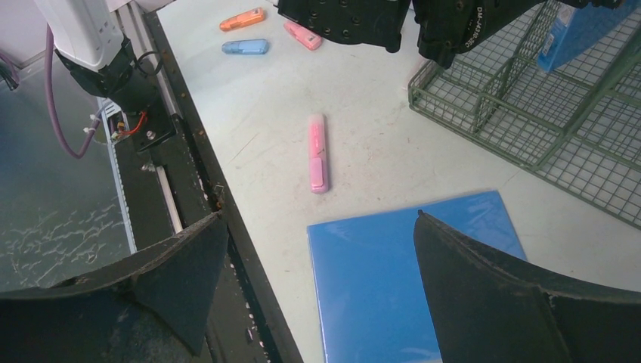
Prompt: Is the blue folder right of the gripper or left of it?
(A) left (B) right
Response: B

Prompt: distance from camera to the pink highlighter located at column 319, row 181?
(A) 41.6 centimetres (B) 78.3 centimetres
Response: A

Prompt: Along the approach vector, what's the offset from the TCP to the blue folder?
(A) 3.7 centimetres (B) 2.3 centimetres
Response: A

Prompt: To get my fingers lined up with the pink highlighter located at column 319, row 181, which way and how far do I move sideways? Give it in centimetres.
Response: Left by 0.3 centimetres.

